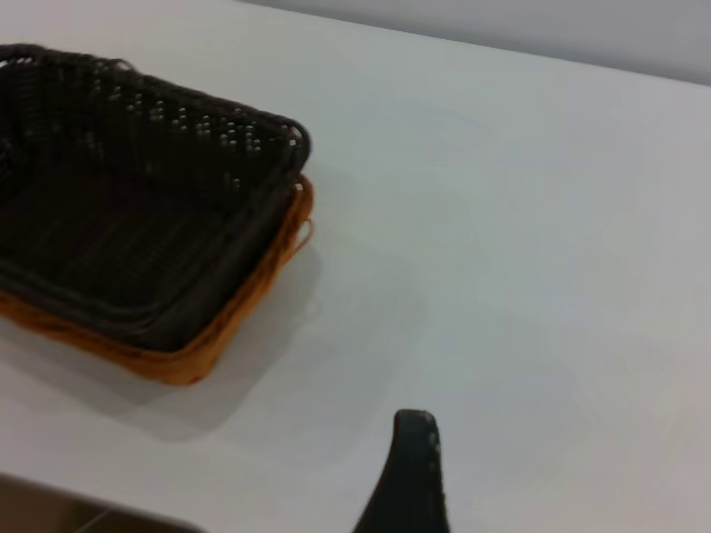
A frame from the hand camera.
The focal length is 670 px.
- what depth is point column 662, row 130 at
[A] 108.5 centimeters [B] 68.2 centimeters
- B
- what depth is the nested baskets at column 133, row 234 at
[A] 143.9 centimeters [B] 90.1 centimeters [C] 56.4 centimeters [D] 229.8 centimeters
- C
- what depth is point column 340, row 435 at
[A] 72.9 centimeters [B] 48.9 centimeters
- B
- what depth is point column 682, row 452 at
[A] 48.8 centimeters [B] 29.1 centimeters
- A
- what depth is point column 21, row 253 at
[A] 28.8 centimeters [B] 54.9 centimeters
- B
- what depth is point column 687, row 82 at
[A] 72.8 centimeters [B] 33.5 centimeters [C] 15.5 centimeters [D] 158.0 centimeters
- A
